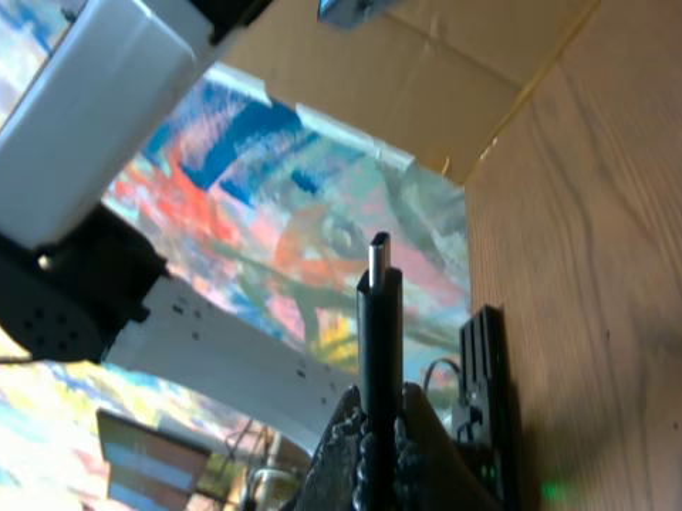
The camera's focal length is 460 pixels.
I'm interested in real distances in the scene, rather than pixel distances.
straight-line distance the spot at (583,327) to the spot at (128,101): 394 mm
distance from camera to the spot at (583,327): 405 mm
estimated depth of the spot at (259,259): 1125 mm
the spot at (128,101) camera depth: 228 mm
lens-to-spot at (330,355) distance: 1358 mm
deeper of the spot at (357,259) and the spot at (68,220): The spot at (357,259)
